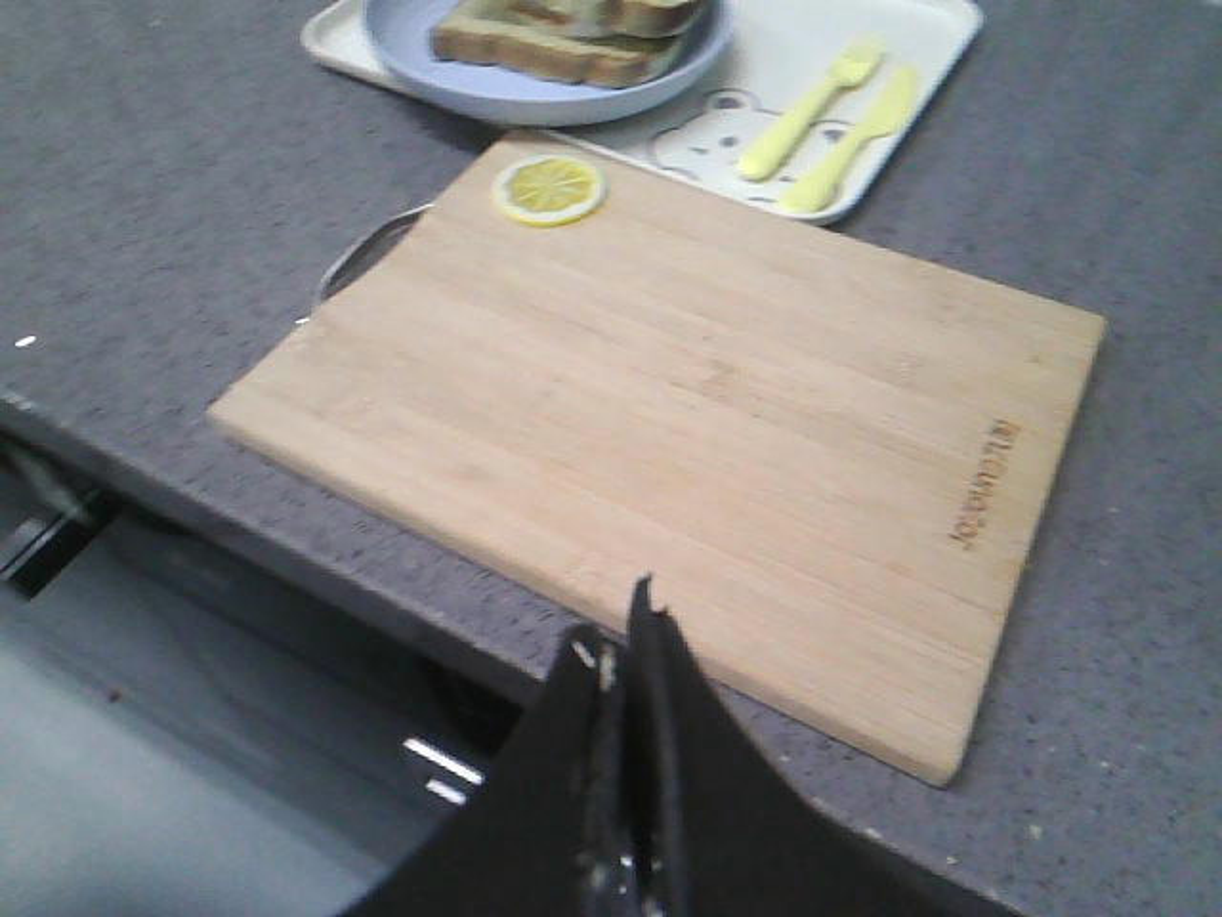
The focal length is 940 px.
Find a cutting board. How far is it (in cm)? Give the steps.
Location: (690, 413)
Opposite edges: (312, 316), (1028, 553)
Apparent size = √((1028 - 312)² + (553 - 316)²) = 754 px
Physical size ≈ 32.5 cm
Depth = focal length · physical size / apparent size = 940 · 32.5 / 754 = 40.5 cm
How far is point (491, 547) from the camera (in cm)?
36.4
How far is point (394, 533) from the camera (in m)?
0.385
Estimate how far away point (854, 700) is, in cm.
32.3
